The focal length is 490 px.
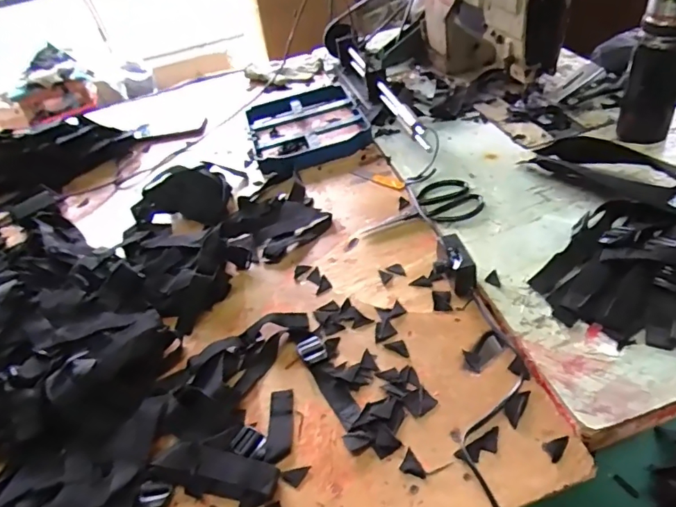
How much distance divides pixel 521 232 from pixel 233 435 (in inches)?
17.59

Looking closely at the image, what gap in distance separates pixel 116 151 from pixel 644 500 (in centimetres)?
136.0

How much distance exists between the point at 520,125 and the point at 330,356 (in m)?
0.567

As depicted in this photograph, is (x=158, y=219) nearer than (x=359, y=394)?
No

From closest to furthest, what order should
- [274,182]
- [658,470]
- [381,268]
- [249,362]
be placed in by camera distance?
[249,362] → [381,268] → [274,182] → [658,470]

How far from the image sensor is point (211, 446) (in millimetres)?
521

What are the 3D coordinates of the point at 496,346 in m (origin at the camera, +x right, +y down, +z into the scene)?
(0.179, 0.106, 0.541)

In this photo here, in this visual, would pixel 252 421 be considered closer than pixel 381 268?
Yes

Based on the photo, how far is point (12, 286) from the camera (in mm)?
706

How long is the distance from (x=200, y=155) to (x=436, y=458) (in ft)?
2.529

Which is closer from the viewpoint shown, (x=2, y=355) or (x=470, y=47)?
(x=2, y=355)

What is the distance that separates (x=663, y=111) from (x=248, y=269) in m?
0.675

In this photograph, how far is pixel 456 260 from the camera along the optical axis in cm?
59.0

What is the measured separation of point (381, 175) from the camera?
0.832m

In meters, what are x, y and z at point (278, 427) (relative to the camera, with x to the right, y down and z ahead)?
(-0.063, 0.186, 0.529)

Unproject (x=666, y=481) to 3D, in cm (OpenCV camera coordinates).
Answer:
(70.1, 48.7, 99.3)

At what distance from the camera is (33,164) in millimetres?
1051

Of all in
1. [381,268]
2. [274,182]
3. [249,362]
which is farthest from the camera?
[274,182]

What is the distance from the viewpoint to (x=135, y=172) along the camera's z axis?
41.33 inches

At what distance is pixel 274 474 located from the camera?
0.484 metres

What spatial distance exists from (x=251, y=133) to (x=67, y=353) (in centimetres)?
55.7

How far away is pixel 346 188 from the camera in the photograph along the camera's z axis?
83.1cm

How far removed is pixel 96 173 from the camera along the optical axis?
43.16 inches
